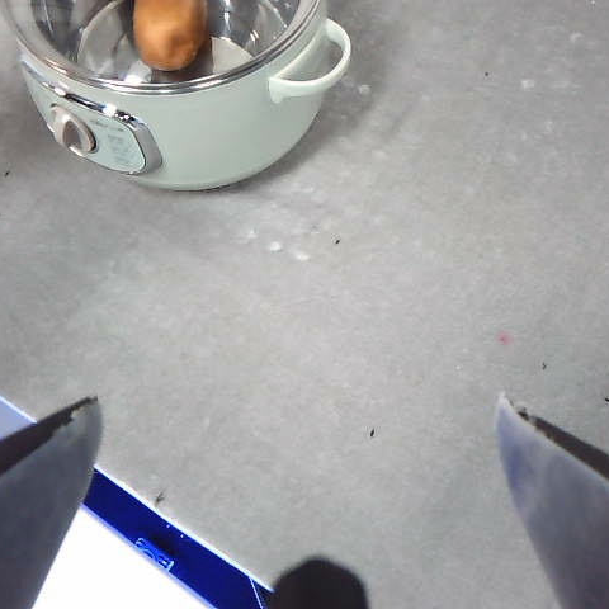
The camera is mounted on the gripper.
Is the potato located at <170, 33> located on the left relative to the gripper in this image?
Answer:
yes
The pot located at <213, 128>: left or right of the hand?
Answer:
My answer: left.
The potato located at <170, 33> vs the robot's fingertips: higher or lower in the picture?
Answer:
The potato located at <170, 33> is higher in the picture.
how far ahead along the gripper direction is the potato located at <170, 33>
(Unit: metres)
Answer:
0.372m more.
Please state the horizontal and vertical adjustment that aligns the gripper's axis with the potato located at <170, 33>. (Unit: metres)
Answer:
You'd move 0.107m to the left and 0.106m up.
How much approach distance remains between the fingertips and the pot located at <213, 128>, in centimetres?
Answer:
32.4cm ahead.
